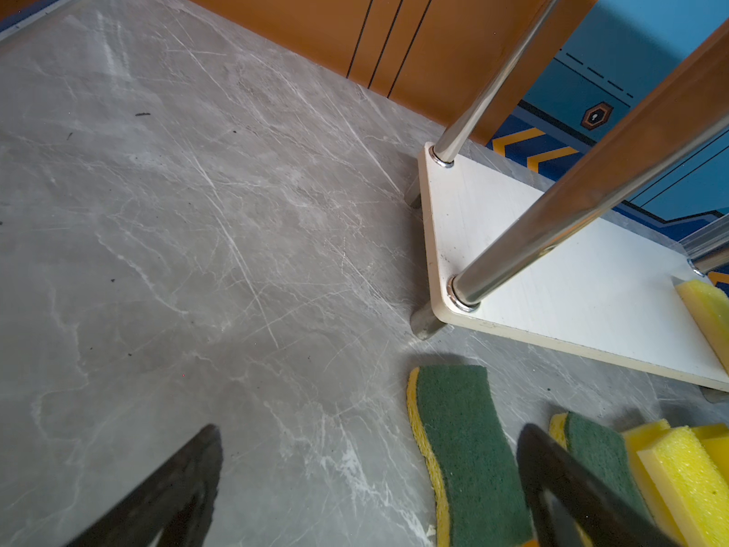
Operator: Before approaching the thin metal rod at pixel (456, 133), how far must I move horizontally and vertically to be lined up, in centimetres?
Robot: Right: 8.8 cm, up: 6.3 cm.
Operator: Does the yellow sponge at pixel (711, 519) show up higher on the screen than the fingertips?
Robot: No.
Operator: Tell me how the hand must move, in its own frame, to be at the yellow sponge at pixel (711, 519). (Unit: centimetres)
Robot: Right: 28.7 cm, down: 20.3 cm, forward: 7.7 cm.
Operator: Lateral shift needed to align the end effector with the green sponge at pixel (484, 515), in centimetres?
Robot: Right: 7.5 cm.
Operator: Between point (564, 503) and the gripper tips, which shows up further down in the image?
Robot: Point (564, 503).
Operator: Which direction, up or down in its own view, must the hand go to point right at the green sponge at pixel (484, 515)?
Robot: Down.
